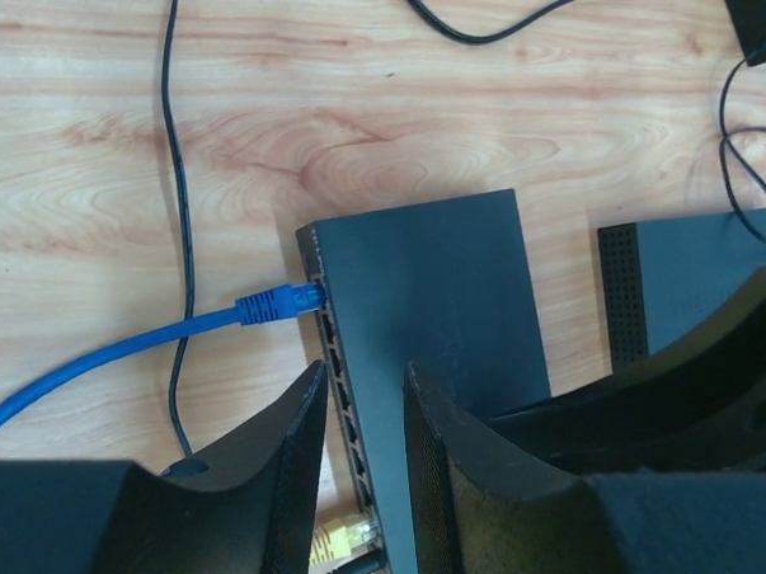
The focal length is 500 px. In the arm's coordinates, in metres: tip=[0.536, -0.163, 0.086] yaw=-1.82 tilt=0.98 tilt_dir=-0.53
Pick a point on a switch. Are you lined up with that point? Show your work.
Switch: at (436, 292)
Going straight down, the gripper lands at: (301, 365)
Gap right in the image ≈ 0.051 m
Gap up in the image ≈ 0.031 m
Image right, in the arm's axes = (cos(yaw), sin(yaw)) = (cos(-1.82), sin(-1.82)) = (-0.247, -0.969)
Image up, in the arm's axes = (-sin(yaw), cos(yaw)) = (0.969, -0.247)
Move = gap right × image right + gap up × image up = 0.051 × (-0.247, -0.969) + 0.031 × (0.969, -0.247) = (0.017, -0.057) m
Target = tip + move = (0.536, -0.163) + (0.017, -0.057) = (0.553, -0.220) m
Distance to move = √(0.017² + (-0.057)²) = 0.059 m
Lined up (within 0.02 m)? 0.059 ≥ 0.02, so no
